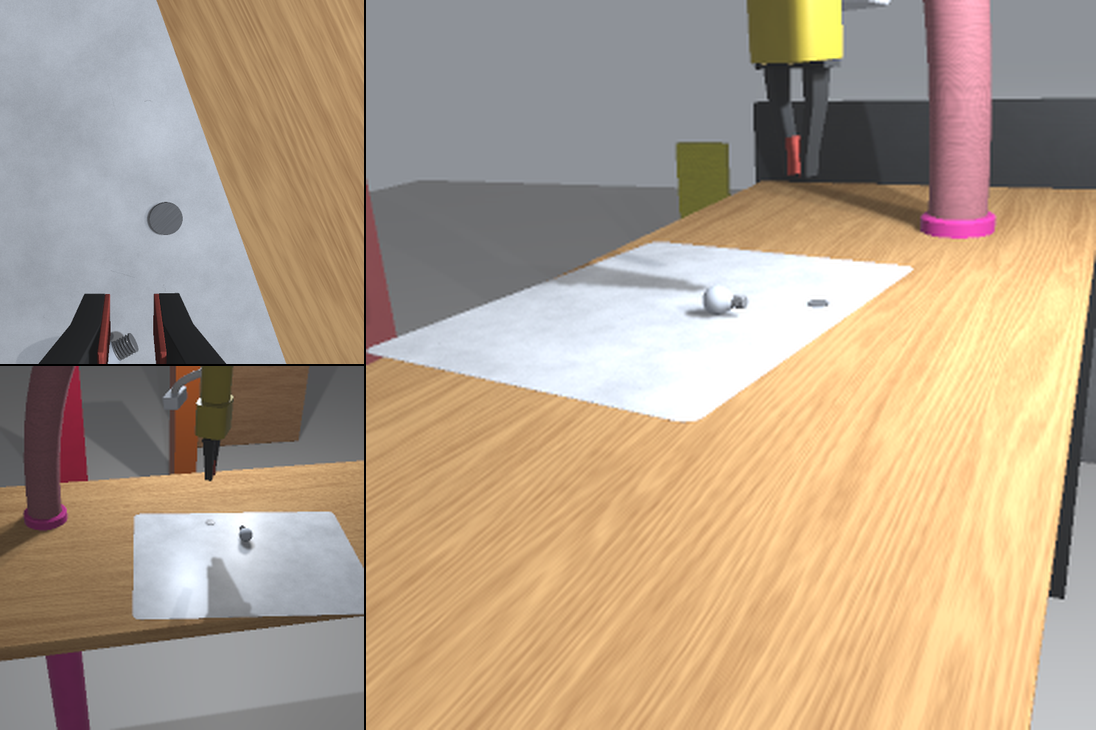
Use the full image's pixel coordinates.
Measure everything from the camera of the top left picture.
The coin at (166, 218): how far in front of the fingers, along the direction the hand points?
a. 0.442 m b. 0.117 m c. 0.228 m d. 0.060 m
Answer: b.
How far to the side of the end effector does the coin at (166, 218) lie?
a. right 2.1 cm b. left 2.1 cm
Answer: a.
